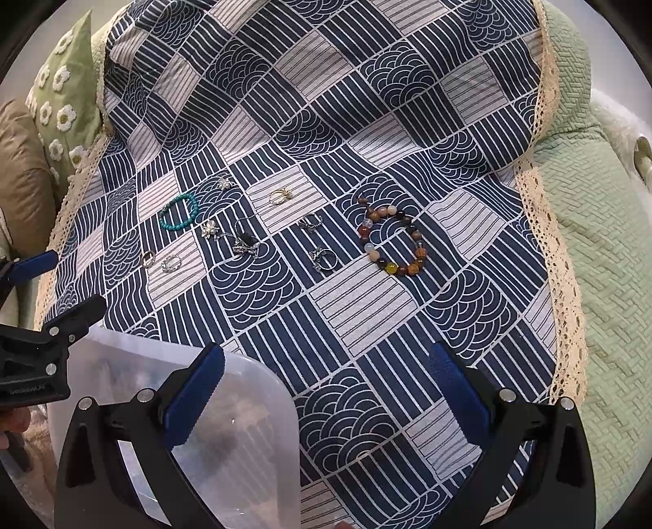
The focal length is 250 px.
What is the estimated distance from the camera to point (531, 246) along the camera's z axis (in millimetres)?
197

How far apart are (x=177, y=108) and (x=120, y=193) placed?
0.18m

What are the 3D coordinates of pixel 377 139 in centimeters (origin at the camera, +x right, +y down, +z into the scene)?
(7.0, -17.2, 29.3)

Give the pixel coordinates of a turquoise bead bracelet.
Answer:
(178, 212)

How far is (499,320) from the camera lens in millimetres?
181

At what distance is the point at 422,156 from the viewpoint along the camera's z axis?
0.909 feet

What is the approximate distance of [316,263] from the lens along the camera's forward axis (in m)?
0.24

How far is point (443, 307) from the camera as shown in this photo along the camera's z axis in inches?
8.07

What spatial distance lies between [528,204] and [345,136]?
0.25 m

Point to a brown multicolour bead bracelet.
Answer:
(393, 241)

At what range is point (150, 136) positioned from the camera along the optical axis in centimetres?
31.5

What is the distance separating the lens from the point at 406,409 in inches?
6.74

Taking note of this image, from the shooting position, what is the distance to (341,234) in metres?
0.25

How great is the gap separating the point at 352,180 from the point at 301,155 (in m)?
0.08

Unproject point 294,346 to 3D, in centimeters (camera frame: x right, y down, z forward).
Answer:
(-2.5, 6.4, 20.3)

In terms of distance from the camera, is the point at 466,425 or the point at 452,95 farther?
the point at 452,95

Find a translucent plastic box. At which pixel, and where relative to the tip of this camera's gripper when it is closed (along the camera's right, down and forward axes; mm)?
(228, 440), offset (-83, 109, 38)

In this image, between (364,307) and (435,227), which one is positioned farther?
(435,227)

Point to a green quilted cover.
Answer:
(603, 244)

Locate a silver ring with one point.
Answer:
(324, 259)

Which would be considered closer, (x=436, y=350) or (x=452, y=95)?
(x=436, y=350)

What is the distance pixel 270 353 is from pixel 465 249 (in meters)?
0.21
